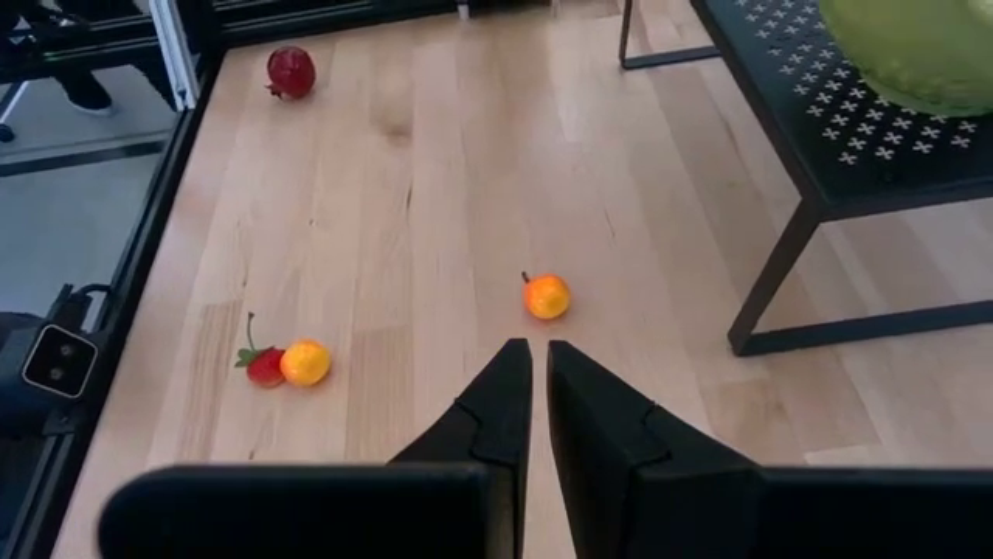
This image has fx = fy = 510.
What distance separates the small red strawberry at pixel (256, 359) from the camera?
approximately 35.4 cm
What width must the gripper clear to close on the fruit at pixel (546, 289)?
approximately 3.2 cm
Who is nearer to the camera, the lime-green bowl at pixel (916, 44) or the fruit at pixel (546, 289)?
the lime-green bowl
